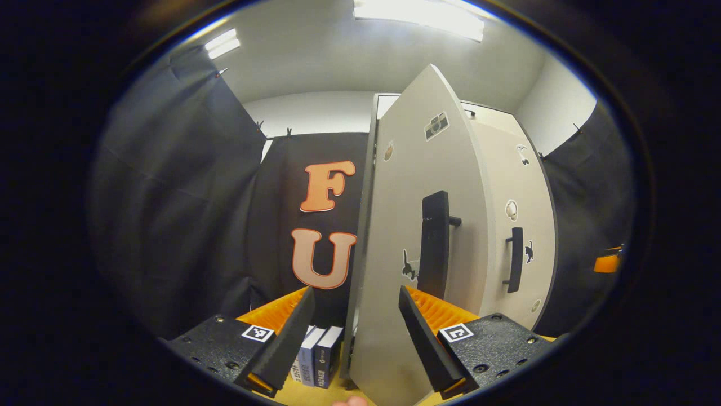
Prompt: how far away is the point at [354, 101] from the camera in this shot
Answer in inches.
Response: I'd say 56.1 in.

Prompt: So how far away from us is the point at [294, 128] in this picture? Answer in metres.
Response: 1.211 m.

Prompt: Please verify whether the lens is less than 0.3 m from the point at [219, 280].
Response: no

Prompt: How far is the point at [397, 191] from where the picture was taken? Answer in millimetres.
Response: Looks like 294 mm.

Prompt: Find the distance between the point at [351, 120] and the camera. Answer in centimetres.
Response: Around 131.5 cm.

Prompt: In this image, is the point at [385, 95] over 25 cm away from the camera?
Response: yes

